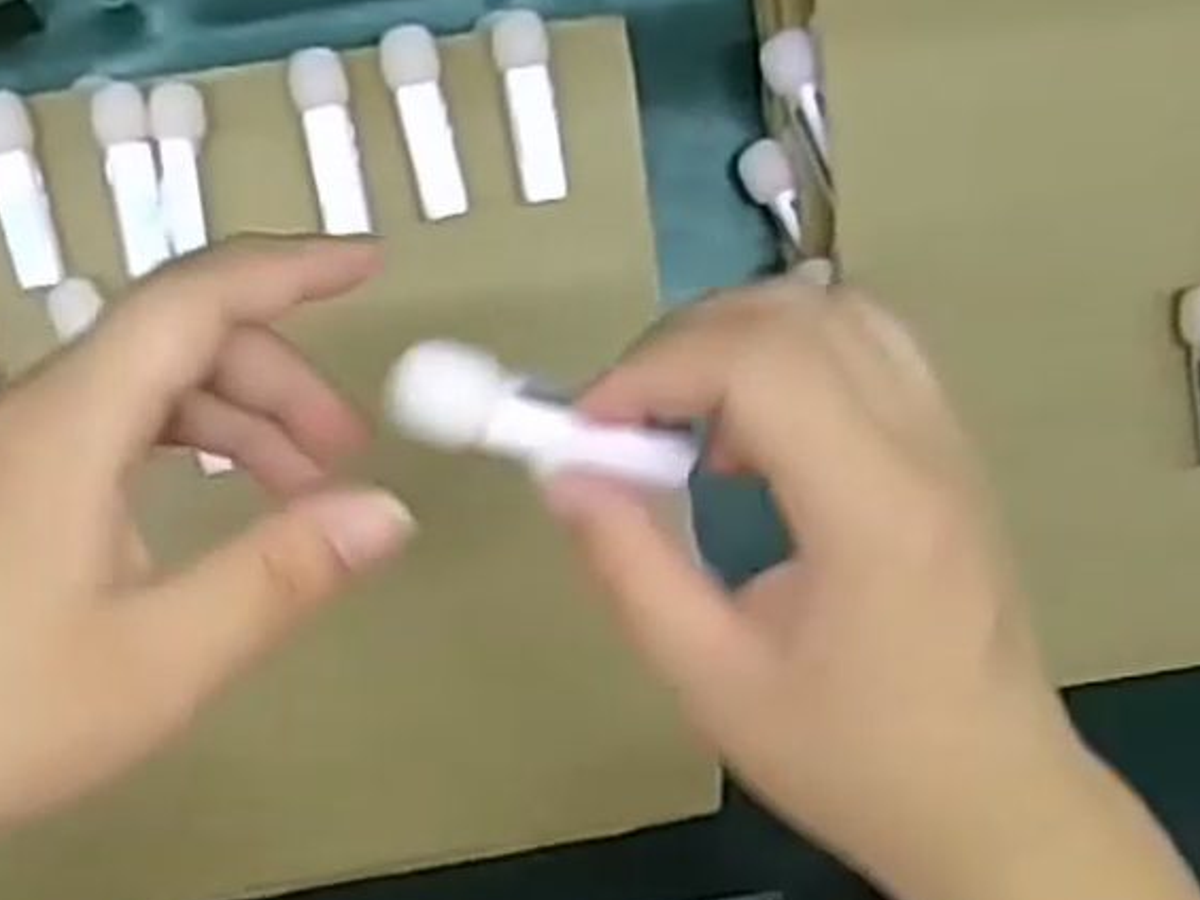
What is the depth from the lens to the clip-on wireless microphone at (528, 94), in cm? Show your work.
Edge pixels: (513, 9), (545, 202)
Actual size across the view ≈ 6.8 cm
Size in the image = √((545 - 513)² + (202 - 9)²) = 196 px
Focal length ≈ 1540 px
Distance from the camera = focal length · actual size / size in the image = 1540 · 6.8 / 196 = 53.4 cm
